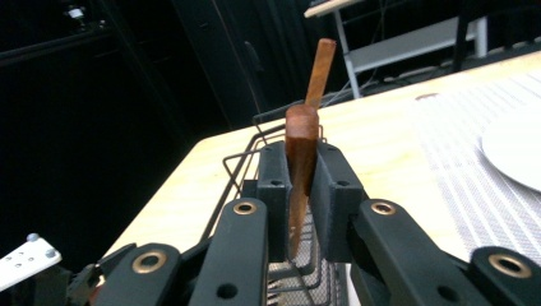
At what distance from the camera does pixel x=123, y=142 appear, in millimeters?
1286 millimeters
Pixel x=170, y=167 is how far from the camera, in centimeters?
154.8 centimeters
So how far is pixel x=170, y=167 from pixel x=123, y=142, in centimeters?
32.0 centimeters
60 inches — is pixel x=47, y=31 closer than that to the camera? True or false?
true
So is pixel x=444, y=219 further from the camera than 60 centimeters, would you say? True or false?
false
